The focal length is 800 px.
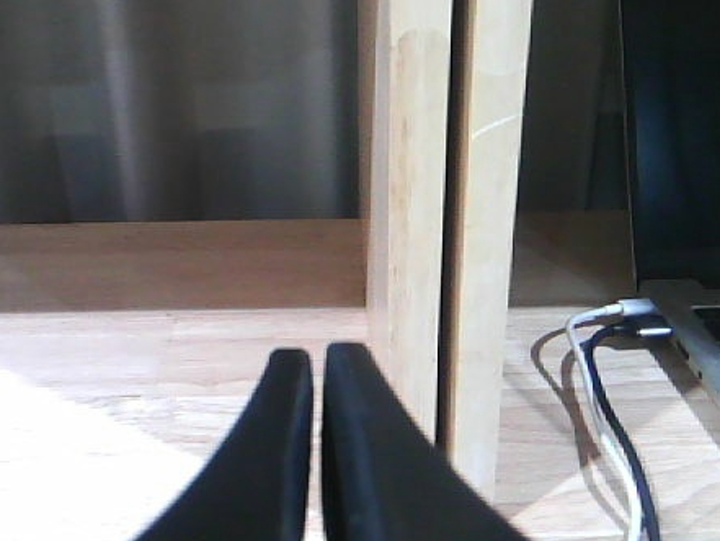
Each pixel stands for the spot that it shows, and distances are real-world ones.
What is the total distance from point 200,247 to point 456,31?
334 mm

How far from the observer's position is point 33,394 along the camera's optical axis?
399 millimetres

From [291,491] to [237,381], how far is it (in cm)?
33.5

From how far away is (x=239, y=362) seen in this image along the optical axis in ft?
1.391

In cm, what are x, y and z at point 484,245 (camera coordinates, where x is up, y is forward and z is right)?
(0.8, 26.9, 4.1)

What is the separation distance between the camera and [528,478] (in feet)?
1.170

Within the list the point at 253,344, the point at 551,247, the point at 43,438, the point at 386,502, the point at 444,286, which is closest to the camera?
the point at 386,502

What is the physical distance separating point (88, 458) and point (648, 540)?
23.1 centimetres

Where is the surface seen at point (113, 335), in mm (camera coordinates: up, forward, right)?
(-36, 446, -136)

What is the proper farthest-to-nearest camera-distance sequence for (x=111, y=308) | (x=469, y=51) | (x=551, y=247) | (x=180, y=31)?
(x=180, y=31) > (x=551, y=247) > (x=111, y=308) > (x=469, y=51)

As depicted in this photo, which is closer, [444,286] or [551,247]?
[444,286]

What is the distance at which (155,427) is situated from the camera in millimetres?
379

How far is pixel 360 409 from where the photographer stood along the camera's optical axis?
0.094m

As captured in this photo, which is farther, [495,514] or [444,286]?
[444,286]

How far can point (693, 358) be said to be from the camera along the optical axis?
412 mm

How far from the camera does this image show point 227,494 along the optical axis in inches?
3.08

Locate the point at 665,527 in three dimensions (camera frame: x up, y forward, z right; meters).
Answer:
(-0.099, 0.334, 0.118)

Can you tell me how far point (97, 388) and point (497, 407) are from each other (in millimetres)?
207

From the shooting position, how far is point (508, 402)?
0.400 metres

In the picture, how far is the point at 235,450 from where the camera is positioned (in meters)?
0.088

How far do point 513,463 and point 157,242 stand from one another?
0.962ft

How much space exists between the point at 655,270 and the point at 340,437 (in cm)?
42.5
